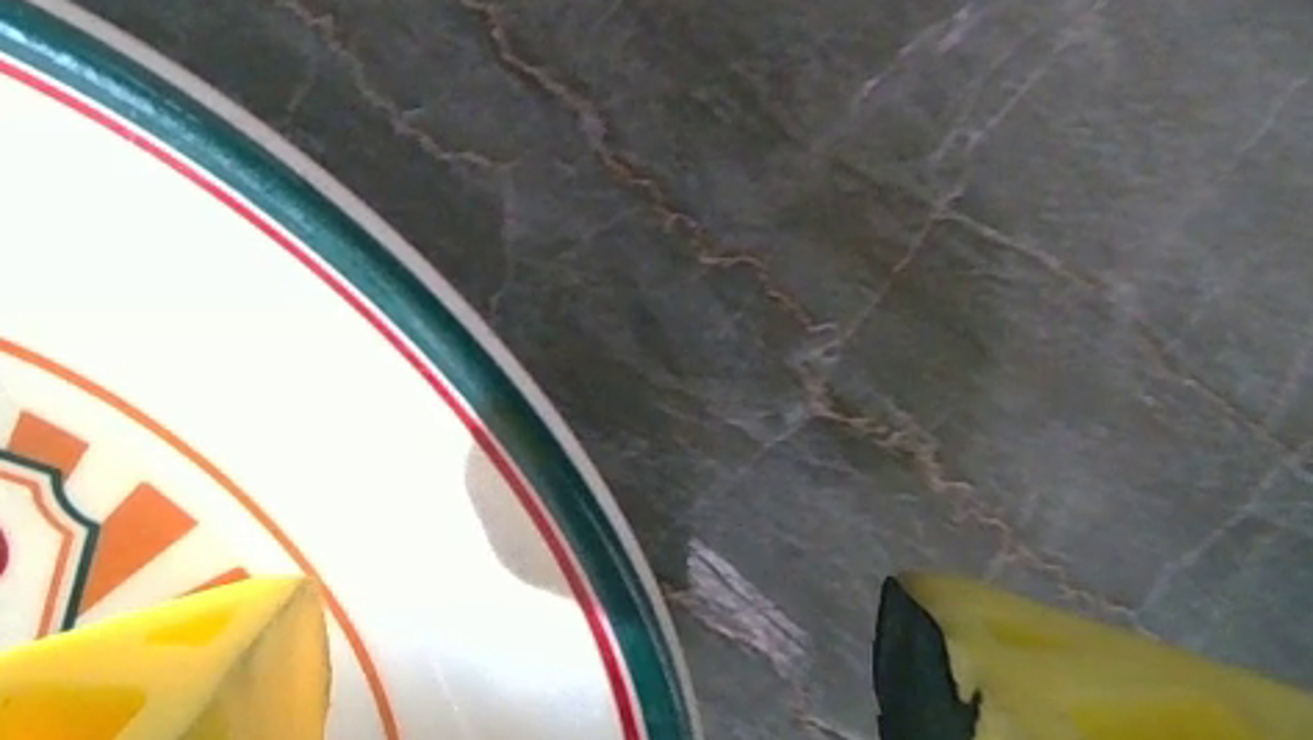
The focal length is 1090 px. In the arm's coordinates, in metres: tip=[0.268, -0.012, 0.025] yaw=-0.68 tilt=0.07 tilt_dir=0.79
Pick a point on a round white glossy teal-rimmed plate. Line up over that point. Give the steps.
Round white glossy teal-rimmed plate: at (62, 356)
Going straight down, the gripper lands at: (587, 622)
Offset right in the image: about -0.045 m
Offset up in the image: about 0.024 m
Image right, in the arm's axes = (cos(yaw), sin(yaw)) = (cos(-0.68), sin(-0.68)) = (0.778, -0.629)
Image up, in the arm's axes = (-sin(yaw), cos(yaw)) = (0.629, 0.778)
Move = offset right * image right + offset up * image up = -0.045 * (0.778, -0.629) + 0.024 * (0.629, 0.778) = (-0.020, 0.047) m
New position = tip + move = (0.268, -0.012) + (-0.020, 0.047) = (0.248, 0.035) m
Length of the move = sqrt((-0.020)^2 + 0.047^2) = 0.051 m
Lined up already (within 0.02 m)? 0.051 >= 0.02, so no
